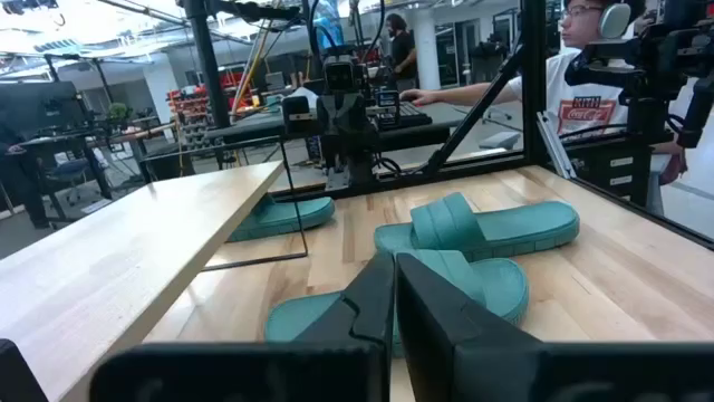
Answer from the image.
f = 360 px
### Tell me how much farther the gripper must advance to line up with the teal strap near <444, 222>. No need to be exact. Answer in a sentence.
The gripper's remaining advance to be level with the teal strap near <444, 222> is 36cm.

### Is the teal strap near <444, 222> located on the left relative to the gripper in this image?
Nope

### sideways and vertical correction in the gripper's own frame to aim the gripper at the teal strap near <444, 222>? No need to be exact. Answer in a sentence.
In the gripper's frame, pointing the fingers straight at the teal strap near <444, 222> calls for a shift of 10cm to the right and 13cm down.

